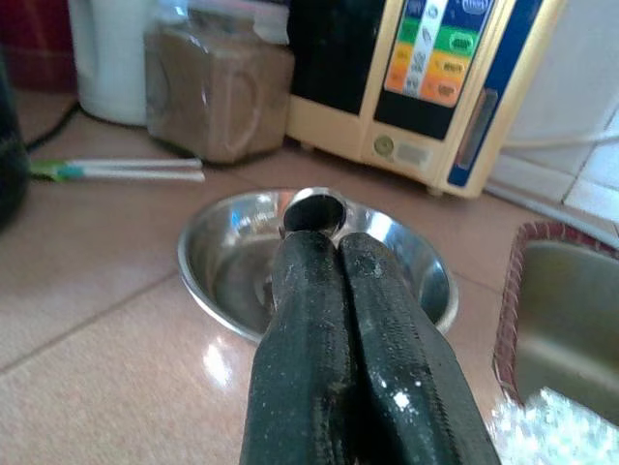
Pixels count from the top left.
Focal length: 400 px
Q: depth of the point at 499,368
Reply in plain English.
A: Looks like 22.7 cm.
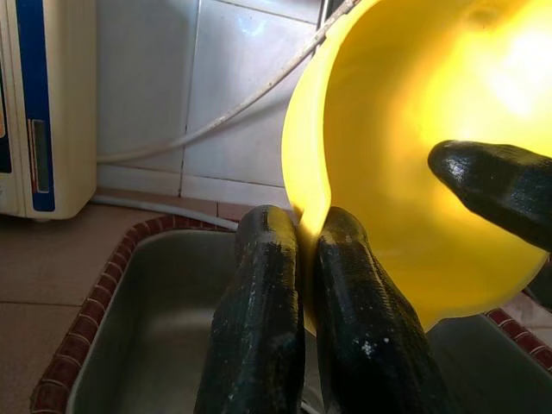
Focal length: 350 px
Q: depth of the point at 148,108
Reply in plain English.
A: Looks like 48.2 cm.
